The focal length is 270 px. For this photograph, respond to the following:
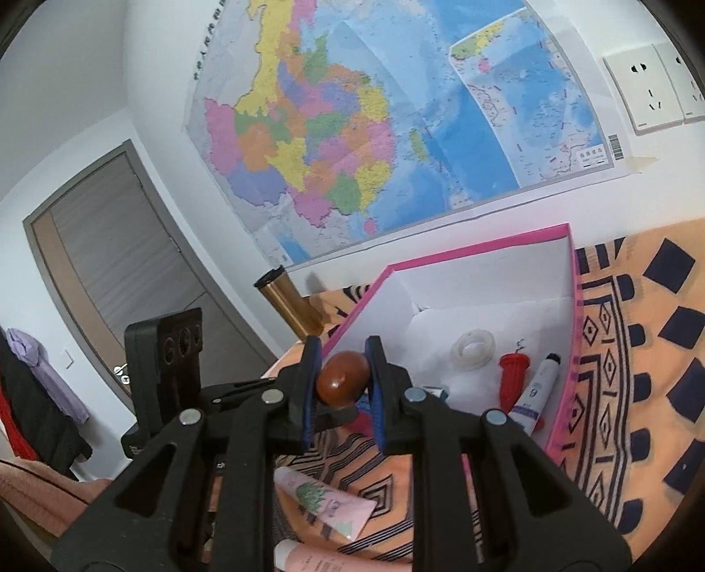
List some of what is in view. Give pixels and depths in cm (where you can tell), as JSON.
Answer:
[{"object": "white tube", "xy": [536, 392], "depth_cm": 18.4}, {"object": "gold cylinder", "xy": [291, 304], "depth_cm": 62.8}, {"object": "clear tape roll", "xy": [473, 349]}, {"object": "box", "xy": [569, 387]}]

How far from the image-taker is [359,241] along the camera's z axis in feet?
1.731

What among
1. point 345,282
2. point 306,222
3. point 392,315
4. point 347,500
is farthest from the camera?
point 345,282

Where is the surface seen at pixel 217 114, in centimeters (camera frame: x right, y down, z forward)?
(-32.5, -42.2, 56.2)

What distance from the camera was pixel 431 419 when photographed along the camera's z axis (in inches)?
2.58

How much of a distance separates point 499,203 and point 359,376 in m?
0.310

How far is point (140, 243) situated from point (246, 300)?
72.1 centimetres

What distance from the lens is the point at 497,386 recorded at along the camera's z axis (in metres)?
0.244

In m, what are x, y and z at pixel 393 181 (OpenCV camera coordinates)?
(0.079, -0.143, 0.388)

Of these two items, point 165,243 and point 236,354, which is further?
point 236,354

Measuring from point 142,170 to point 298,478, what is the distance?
174.0cm

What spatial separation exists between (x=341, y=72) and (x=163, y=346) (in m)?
0.396

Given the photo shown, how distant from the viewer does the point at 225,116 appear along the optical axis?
54.4 cm

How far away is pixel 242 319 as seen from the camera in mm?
1525

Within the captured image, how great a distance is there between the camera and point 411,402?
0.073m

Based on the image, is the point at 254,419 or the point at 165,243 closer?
the point at 254,419

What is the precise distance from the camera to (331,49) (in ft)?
0.956

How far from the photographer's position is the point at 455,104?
252mm
